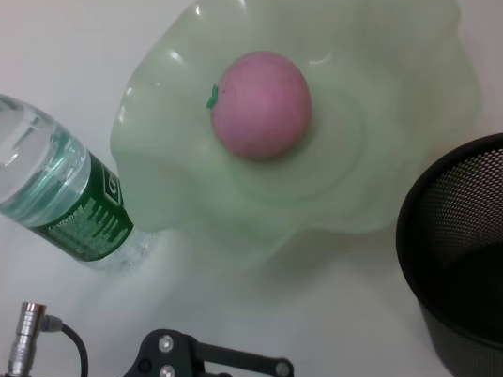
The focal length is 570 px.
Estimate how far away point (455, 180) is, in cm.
22.5
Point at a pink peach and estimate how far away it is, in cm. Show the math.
Pixel: (262, 106)
Opposite edges: (249, 158), (277, 55)
Size in the image = √((277 − 249)² + (158 − 55)²) = 107 px
Actual size ≈ 6.5 cm
Distance = focal length × actual size / size in the image = 570 × 6.5 / 107 = 34.6 cm
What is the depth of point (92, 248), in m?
0.349
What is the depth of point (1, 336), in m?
0.404
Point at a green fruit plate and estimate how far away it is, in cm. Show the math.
Pixel: (390, 60)
Opposite edges: (113, 156), (468, 59)
Size in the image = √((468 − 113)² + (156 − 59)²) = 368 px
Actual size ≈ 20.9 cm
Distance = focal length × actual size / size in the image = 570 × 20.9 / 368 = 32.4 cm
